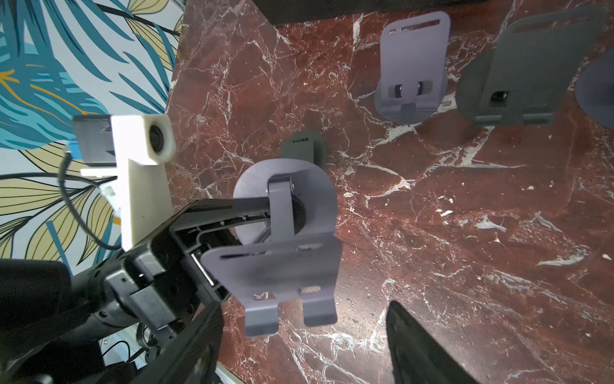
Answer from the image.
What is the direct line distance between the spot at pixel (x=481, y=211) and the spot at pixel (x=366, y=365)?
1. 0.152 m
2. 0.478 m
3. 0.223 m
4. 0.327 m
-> 3.
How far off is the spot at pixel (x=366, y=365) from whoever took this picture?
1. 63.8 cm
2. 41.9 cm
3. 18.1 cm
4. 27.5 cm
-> 4.
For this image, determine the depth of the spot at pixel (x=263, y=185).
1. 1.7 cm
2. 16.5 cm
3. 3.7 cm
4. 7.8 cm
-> 2.
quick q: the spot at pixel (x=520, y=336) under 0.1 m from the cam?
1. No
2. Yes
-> 1.
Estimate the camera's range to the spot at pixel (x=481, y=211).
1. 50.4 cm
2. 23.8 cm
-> 2.
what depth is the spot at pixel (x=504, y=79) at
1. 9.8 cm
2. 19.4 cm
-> 2.
